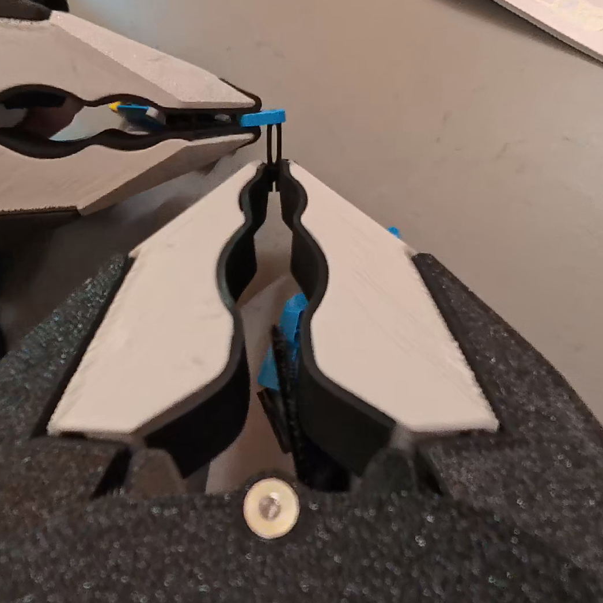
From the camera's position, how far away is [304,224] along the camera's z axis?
102mm

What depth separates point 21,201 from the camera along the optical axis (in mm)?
143

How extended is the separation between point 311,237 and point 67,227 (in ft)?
0.720

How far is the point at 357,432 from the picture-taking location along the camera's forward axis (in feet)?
0.241

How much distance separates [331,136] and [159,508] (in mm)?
179

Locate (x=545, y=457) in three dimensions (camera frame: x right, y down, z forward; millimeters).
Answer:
(31, 19, 67)

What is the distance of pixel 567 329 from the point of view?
156mm

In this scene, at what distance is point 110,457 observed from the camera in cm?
6.4

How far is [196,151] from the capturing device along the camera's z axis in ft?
0.456

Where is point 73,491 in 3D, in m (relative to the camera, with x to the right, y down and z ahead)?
(-0.028, 0.022, 0.061)

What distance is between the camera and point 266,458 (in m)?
0.190

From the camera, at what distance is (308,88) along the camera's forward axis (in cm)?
21.3

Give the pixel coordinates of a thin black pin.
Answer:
(275, 141)
